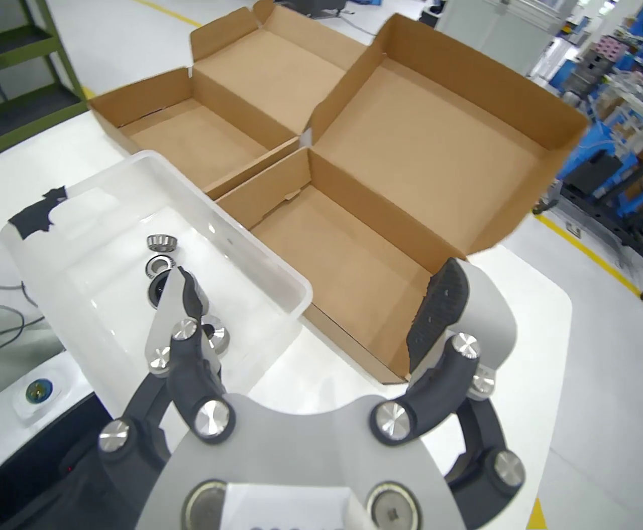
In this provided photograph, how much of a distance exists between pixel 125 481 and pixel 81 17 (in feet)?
12.026

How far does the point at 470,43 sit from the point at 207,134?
2.854 m

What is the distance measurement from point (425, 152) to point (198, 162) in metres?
0.392

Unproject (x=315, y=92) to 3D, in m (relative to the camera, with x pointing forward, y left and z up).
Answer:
(0.467, 0.003, 0.318)

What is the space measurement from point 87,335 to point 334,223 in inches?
14.64

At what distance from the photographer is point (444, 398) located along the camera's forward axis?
64mm

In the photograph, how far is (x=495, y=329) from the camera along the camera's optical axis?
7.7 cm

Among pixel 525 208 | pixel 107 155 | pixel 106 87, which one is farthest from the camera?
pixel 106 87

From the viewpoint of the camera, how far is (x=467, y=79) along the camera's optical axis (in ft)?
1.116

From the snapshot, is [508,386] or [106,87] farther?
[106,87]

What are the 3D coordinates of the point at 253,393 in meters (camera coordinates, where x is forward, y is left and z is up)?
(0.279, 0.075, -0.166)

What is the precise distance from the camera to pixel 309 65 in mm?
492

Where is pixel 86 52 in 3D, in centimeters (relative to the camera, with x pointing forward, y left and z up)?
(160.8, 173.7, 151.2)

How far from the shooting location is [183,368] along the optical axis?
7.2 cm

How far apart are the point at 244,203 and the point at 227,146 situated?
0.624 ft

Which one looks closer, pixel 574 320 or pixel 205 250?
pixel 205 250

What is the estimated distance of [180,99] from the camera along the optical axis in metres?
0.509

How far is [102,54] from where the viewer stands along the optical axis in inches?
63.89

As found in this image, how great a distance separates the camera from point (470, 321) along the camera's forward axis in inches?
3.07

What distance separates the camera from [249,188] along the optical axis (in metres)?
0.352

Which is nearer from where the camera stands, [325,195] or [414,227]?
[414,227]

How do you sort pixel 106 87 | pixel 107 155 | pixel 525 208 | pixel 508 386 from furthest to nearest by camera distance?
pixel 106 87, pixel 107 155, pixel 508 386, pixel 525 208

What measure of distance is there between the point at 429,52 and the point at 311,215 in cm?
30.9
